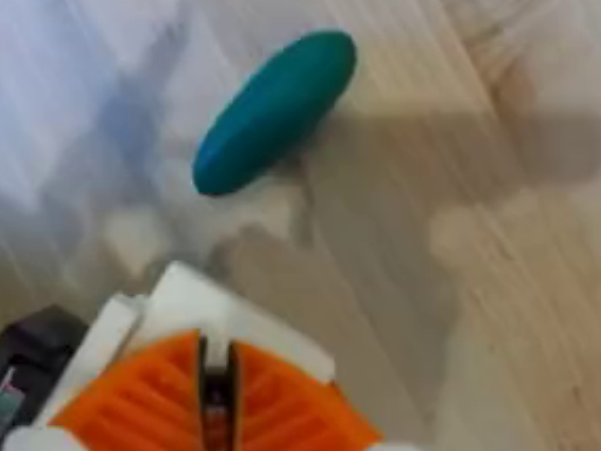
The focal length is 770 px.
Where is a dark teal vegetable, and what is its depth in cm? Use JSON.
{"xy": [280, 104], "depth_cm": 32.3}
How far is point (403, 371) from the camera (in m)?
0.368
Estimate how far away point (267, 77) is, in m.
0.324
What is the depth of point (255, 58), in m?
0.348
